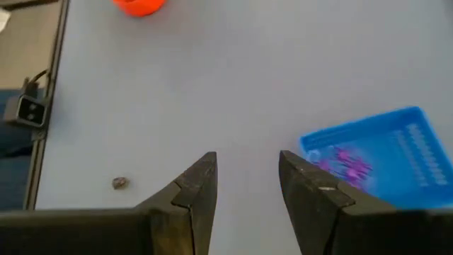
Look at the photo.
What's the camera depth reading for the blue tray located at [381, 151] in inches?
12.3
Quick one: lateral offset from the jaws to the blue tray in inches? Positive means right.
8.1
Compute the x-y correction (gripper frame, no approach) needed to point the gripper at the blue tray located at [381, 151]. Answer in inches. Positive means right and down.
[8.1, 3.4]
